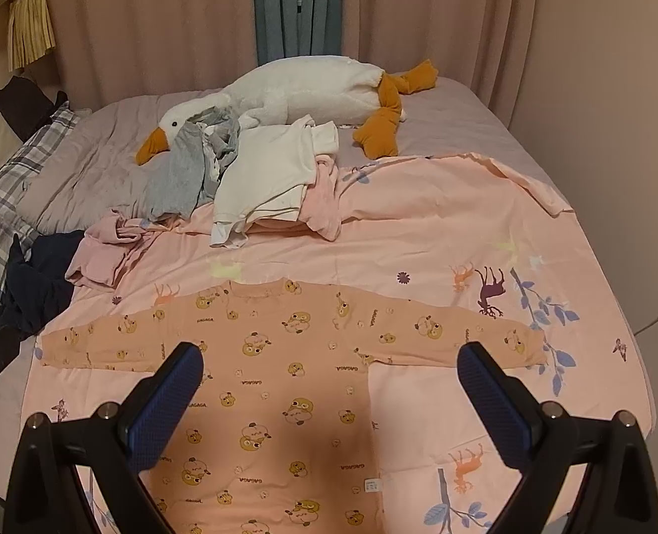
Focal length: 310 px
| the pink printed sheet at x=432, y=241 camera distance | 0.63 m. |
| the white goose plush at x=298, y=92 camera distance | 0.74 m. |
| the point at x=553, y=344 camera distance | 0.47 m. |
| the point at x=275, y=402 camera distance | 0.43 m. |
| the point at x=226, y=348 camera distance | 0.49 m. |
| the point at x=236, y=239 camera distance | 0.64 m. |
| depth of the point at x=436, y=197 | 0.65 m. |
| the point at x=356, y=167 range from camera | 0.68 m. |
